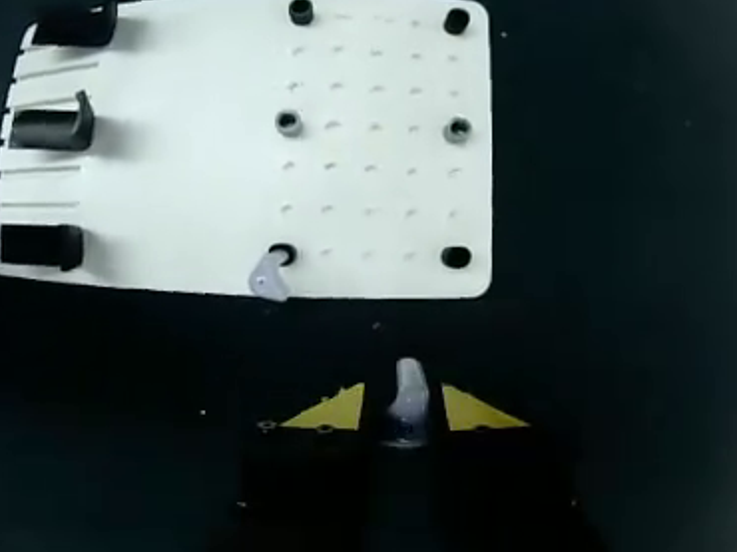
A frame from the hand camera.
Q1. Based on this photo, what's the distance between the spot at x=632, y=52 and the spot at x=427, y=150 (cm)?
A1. 16 centimeters

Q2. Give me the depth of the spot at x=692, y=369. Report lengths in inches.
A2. 9 inches

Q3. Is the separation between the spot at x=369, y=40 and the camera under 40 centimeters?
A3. yes

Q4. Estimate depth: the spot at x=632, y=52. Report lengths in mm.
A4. 202 millimeters

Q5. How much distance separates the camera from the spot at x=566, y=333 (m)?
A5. 0.21 meters

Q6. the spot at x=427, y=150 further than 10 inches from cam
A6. no

